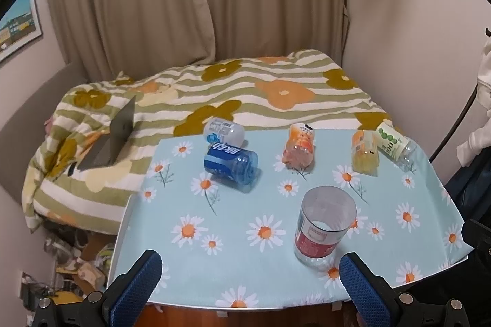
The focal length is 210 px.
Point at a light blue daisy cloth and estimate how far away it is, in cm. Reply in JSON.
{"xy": [223, 241], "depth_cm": 34.0}
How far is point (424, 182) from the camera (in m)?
0.378
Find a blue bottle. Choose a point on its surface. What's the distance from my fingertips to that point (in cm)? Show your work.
Where the fingertips would meet: pixel (251, 247), depth ≈ 13.1 cm
Blue bottle: pixel (233, 162), depth ≈ 36.6 cm
Forward = object depth − fingertip depth = 36.6 − 13.1 = 23.5 cm
Right of the fingertips ≈ -3.2 cm
Down from the fingertips ≈ -8.6 cm
Straight-line distance = √(forward² + right² + down²) = √(23.5² + (-3.2)² + (-8.6)²) = 25.2 cm
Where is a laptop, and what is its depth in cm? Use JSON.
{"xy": [103, 153], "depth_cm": 78.2}
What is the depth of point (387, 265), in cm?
28.7
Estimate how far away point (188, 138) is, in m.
0.501
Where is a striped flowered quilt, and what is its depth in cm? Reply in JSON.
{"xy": [259, 93], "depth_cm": 90.8}
